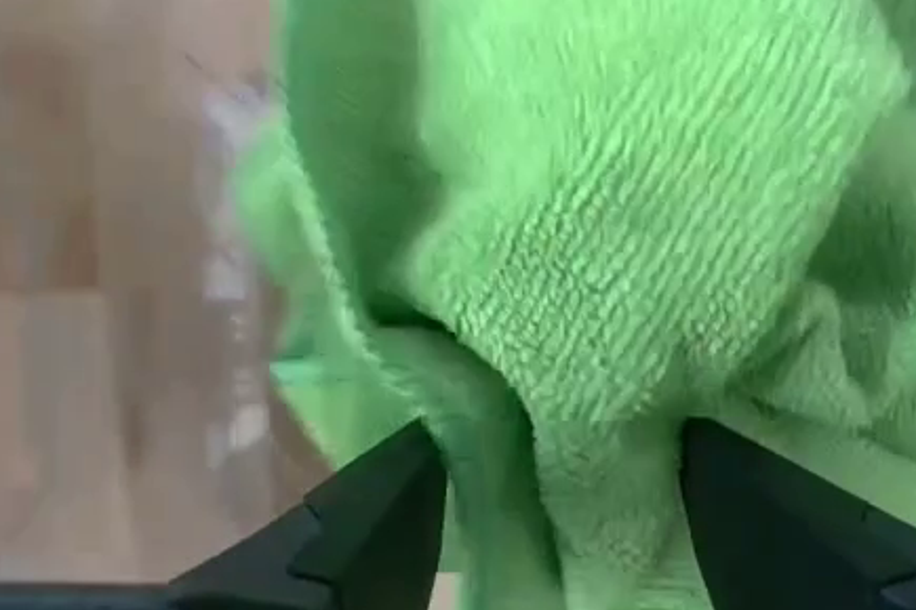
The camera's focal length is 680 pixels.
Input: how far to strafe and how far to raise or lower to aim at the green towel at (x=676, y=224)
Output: Right 1.2 centimetres; up 3.8 centimetres.
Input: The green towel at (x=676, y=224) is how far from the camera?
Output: 8.9 centimetres.
